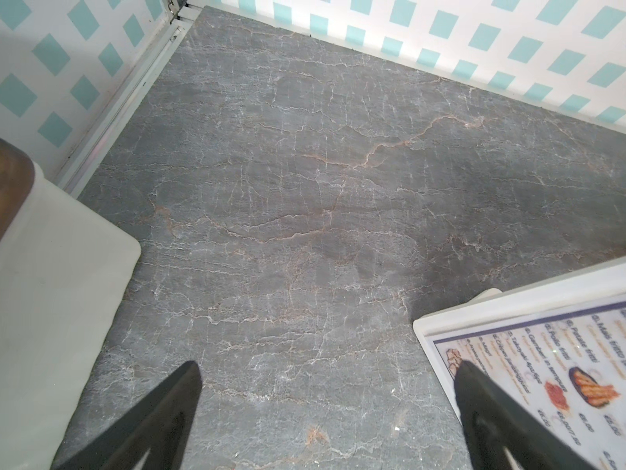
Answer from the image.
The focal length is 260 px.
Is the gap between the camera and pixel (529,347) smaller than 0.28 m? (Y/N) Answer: Y
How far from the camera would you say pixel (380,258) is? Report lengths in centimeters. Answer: Approximately 28.6 cm.
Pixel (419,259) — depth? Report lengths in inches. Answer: Estimated at 11.3 in.
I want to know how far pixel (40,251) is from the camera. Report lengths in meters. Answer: I'd say 0.162 m.
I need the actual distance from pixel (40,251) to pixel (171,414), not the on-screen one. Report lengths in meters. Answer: They're about 0.146 m apart.
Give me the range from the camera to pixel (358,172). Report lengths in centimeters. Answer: 31.7 cm.
